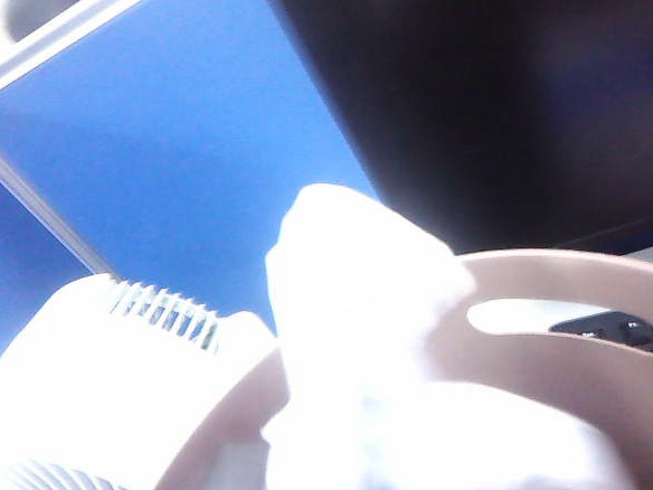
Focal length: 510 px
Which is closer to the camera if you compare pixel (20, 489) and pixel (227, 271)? pixel (20, 489)
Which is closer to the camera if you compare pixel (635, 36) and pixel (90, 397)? pixel (635, 36)
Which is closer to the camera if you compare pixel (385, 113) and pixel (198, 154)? pixel (385, 113)
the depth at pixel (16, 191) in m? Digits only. 0.533
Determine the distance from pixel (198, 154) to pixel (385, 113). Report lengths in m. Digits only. 0.263
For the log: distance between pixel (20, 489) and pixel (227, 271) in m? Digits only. 0.289
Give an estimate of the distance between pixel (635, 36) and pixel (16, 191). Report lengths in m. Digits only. 0.552
